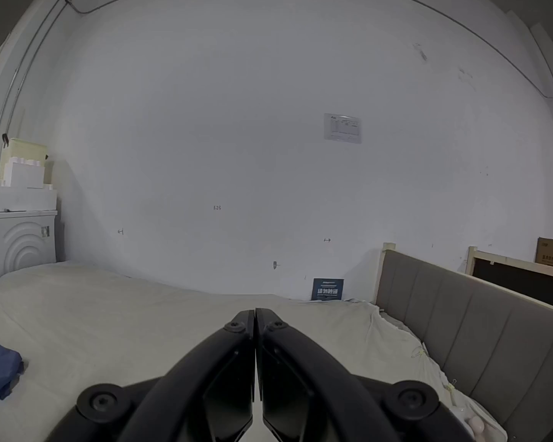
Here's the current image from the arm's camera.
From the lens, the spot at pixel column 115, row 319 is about 61.0 centimetres away.
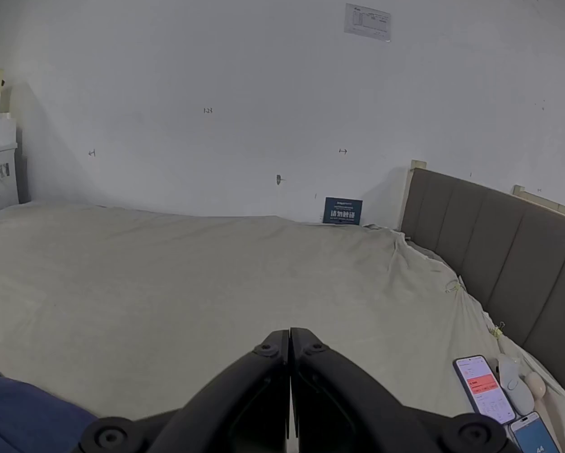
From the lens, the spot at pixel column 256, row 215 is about 116.8 centimetres away.
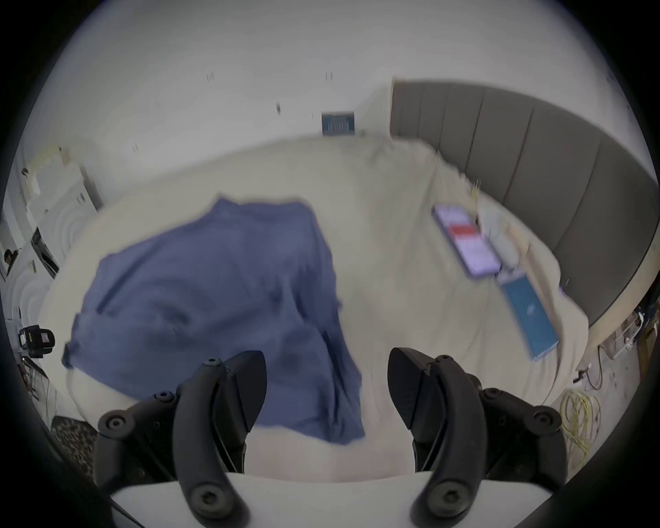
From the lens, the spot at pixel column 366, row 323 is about 22.0 centimetres away.
